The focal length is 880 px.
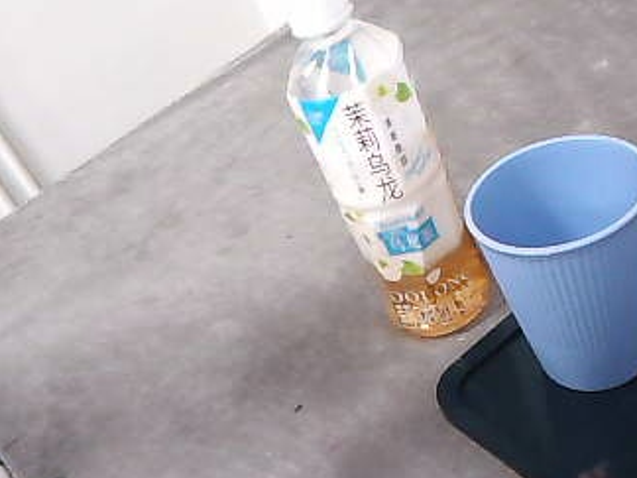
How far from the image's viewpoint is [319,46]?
1.341 feet

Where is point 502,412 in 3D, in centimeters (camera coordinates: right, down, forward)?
(9.4, 8.8, 44.6)

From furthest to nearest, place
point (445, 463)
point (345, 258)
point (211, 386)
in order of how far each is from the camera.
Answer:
point (345, 258) > point (211, 386) > point (445, 463)

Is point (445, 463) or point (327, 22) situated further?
point (445, 463)

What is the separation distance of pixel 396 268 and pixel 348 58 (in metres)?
0.124

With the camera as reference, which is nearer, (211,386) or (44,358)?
(211,386)

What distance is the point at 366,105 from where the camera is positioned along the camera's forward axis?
16.10 inches

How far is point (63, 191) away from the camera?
0.855m

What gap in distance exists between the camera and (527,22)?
0.762m

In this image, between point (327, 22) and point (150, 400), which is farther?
point (150, 400)

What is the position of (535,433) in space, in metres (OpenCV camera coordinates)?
(0.106, 0.095, 0.429)

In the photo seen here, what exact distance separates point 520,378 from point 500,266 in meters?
0.090

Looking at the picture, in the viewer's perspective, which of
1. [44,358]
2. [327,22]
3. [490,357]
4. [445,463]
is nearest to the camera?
[327,22]

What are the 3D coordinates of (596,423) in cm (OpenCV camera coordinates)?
(13.3, 8.9, 42.0)

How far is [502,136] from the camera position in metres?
0.645

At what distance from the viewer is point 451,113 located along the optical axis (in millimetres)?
698

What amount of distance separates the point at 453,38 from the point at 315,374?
389 millimetres

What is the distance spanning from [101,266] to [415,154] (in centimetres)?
37.2

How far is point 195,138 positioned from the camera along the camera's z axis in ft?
2.738

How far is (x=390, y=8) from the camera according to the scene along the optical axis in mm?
893

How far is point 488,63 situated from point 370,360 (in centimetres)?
32.3

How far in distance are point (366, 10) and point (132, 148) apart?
0.273m

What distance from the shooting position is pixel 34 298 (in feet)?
2.368
